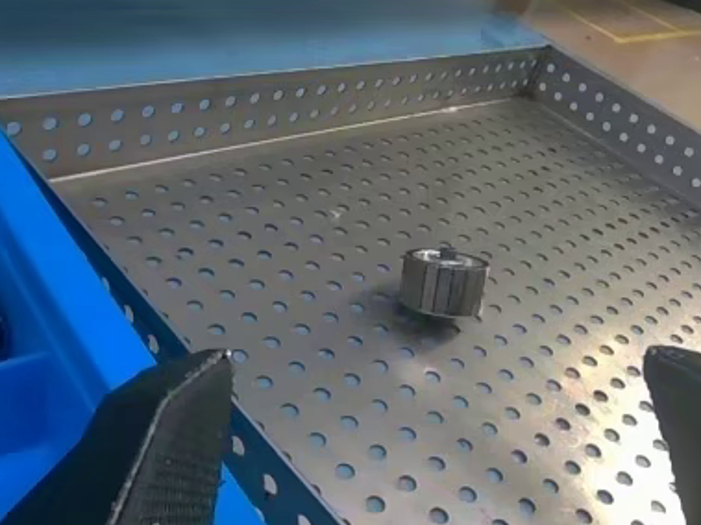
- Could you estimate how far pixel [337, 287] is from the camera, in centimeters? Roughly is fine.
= 30
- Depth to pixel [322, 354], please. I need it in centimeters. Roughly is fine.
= 27
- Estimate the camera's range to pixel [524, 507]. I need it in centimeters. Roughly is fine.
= 24
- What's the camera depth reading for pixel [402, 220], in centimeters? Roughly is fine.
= 35
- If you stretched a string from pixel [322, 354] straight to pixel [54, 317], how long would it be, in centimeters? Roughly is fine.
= 11
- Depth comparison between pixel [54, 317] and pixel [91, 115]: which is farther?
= pixel [91, 115]
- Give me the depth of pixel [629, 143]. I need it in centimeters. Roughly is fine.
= 50
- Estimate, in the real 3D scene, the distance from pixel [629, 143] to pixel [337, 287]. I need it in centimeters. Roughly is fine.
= 29
